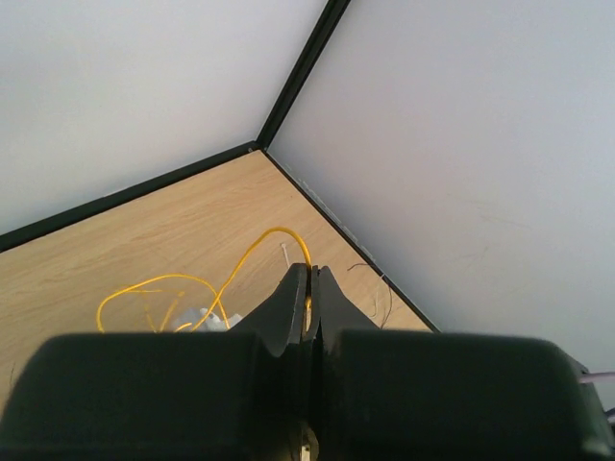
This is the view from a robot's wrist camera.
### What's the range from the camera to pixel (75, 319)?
It's about 538 mm away.

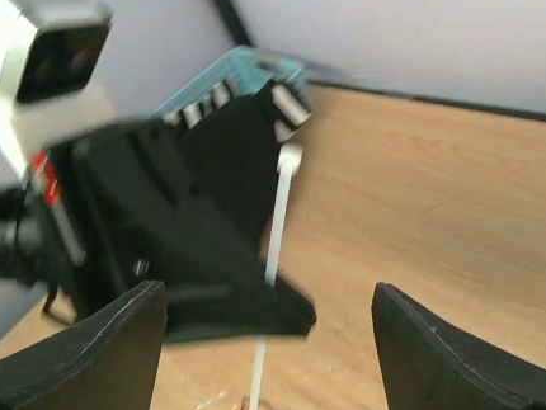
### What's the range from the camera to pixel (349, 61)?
It's about 840 mm away.

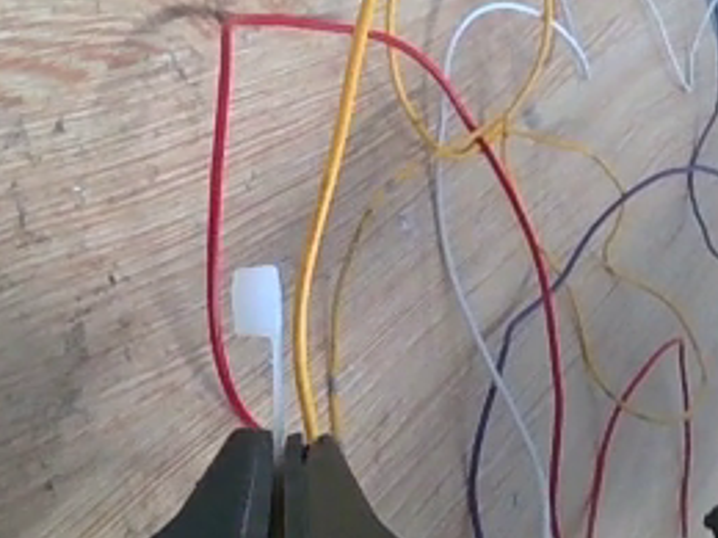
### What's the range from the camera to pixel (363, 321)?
It's about 240 mm away.

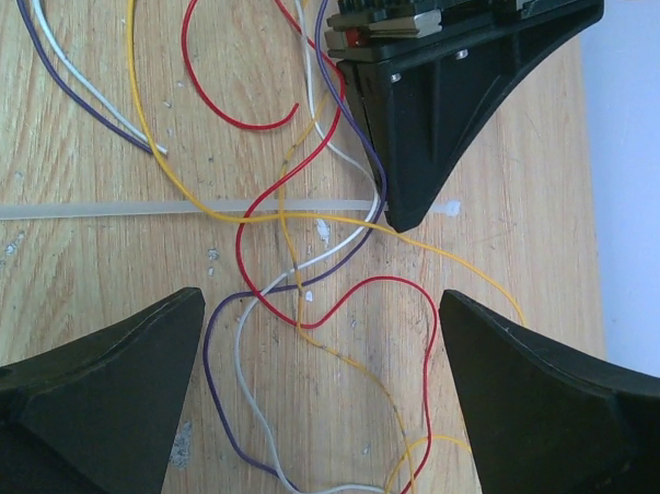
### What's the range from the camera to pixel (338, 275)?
It's about 228 mm away.

